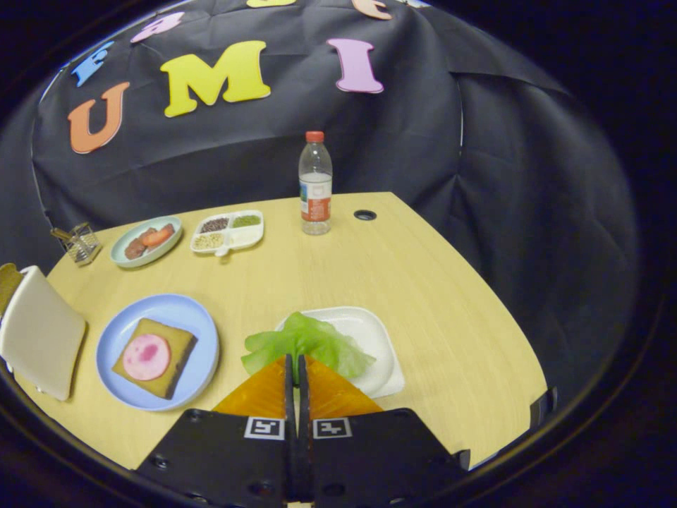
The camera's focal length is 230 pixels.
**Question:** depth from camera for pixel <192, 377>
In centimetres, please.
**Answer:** 17.7 centimetres

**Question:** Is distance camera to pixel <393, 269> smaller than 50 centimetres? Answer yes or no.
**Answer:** yes

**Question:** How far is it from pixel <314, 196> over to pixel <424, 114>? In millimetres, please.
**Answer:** 612 millimetres

